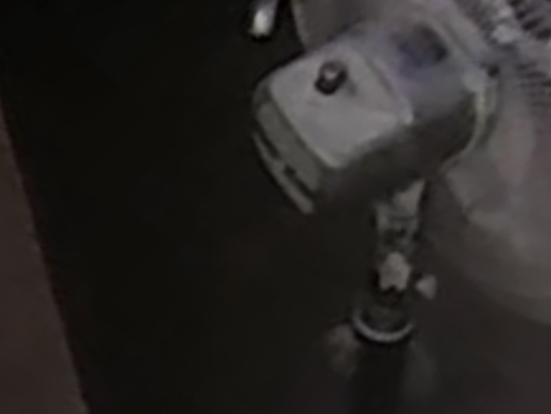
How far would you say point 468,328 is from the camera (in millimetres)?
2048

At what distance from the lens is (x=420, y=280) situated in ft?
4.345

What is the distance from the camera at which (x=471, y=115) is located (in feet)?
3.753

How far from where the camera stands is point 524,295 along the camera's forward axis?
1.247 m

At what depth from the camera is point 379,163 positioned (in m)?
1.107

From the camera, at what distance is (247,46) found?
2.596m

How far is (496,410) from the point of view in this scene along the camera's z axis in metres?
2.031

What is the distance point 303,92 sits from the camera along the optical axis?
1.116m

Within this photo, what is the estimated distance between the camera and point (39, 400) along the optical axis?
0.885 meters
